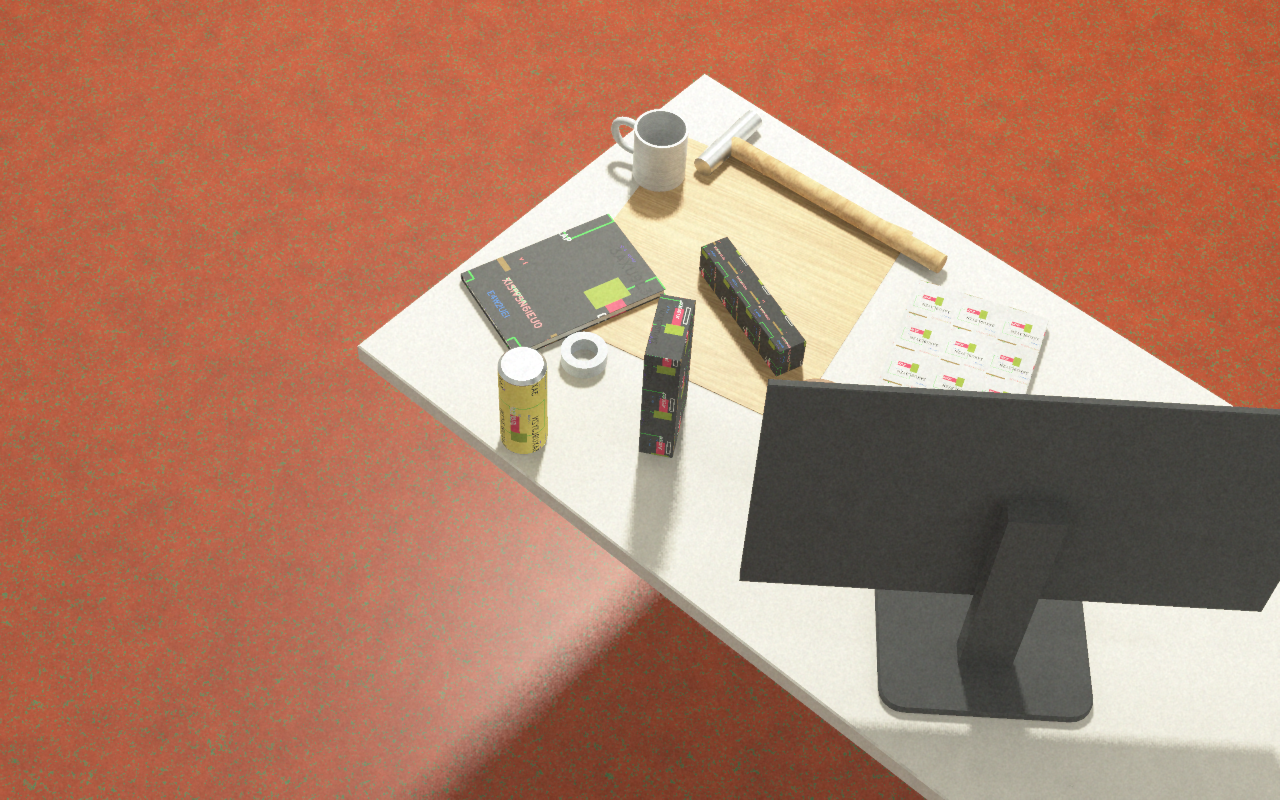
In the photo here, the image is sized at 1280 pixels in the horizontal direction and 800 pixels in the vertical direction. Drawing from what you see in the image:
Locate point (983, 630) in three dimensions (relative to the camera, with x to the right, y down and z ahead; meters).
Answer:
(0.344, 0.231, 1.861)

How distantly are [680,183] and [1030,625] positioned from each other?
724 millimetres

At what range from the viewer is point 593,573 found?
2.81 meters

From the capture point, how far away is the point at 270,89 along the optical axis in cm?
340.0

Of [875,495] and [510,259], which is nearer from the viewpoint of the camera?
[875,495]

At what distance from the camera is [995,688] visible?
6.246 feet

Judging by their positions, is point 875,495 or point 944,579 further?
point 944,579

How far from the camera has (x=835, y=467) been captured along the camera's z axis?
169.3 cm

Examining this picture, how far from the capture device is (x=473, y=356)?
2151 mm

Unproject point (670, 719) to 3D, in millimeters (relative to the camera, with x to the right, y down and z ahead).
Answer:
(44, 458, 2664)

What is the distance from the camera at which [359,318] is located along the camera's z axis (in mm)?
3085

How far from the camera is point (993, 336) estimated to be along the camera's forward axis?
7.138ft

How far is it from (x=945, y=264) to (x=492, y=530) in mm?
912

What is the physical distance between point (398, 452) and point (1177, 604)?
141.5cm

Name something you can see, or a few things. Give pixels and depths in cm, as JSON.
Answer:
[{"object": "box", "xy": [752, 306], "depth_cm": 214.9}]

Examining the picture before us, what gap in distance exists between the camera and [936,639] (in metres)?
1.94

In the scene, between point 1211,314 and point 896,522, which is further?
point 1211,314

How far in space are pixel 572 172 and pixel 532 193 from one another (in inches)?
3.43
